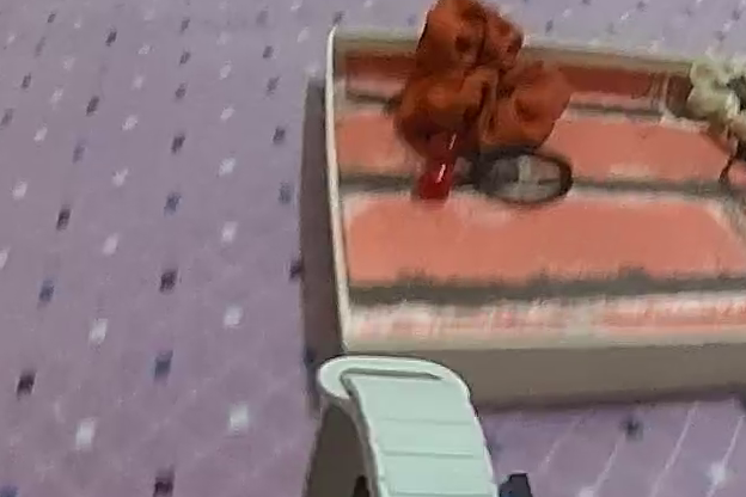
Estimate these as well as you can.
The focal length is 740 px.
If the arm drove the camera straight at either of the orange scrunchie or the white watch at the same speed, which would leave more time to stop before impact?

the orange scrunchie

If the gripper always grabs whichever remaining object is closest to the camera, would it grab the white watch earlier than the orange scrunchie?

yes

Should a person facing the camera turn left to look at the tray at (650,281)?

yes

